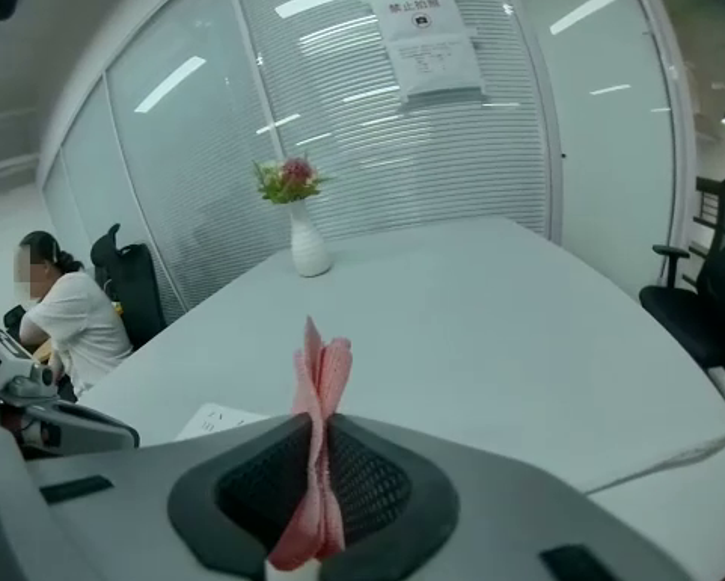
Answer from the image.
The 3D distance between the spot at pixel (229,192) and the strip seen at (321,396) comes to 1.294m.
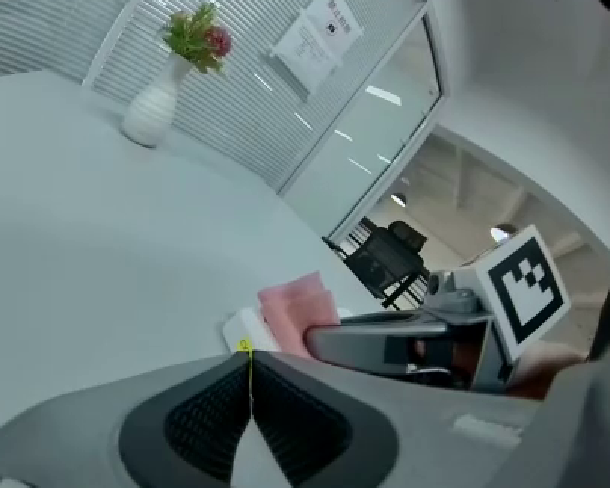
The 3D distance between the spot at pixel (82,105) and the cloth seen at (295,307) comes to 0.649m.
